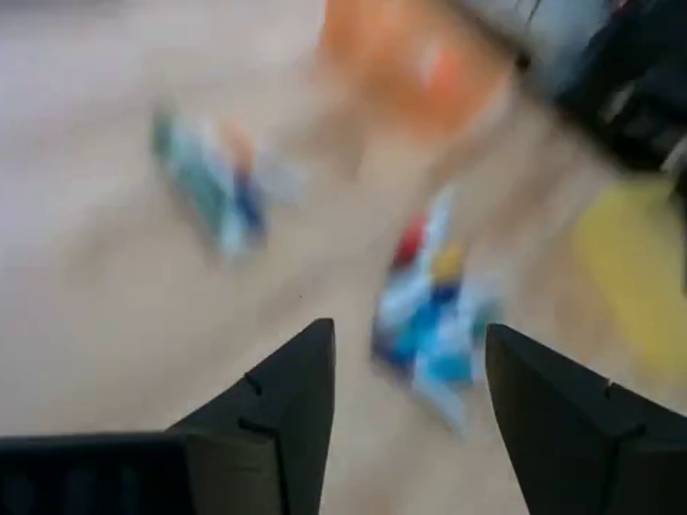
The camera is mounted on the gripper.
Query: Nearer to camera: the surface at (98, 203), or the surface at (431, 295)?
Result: The surface at (98, 203)
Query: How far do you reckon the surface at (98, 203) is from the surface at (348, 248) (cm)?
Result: 16.9 centimetres
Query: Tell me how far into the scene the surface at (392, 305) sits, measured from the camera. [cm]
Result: 33.5 centimetres
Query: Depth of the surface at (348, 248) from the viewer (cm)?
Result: 35.3 centimetres
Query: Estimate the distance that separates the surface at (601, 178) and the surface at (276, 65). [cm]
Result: 39.9 centimetres
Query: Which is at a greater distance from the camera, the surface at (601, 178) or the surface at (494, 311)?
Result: The surface at (601, 178)
